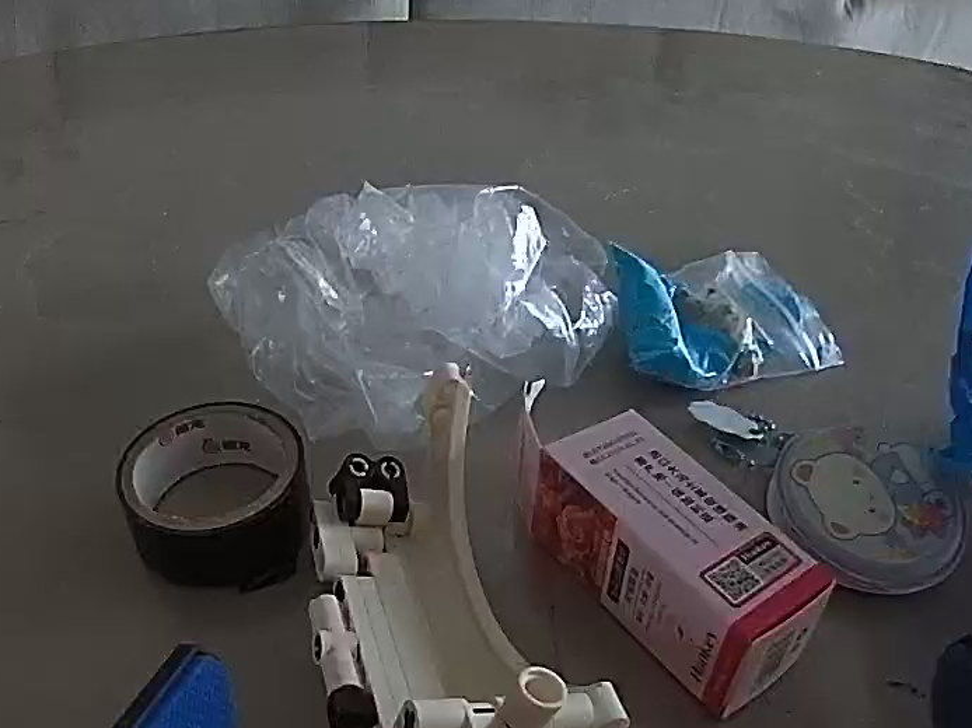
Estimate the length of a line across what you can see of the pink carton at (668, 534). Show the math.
Actual size: about 3.8 cm
Opposite edges: (602, 601), (720, 483)
Apparent size = sqrt((720 - 602)^2 + (601 - 483)^2) = 167 px
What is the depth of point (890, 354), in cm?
30.1
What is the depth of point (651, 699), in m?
0.18
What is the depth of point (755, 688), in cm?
17.7
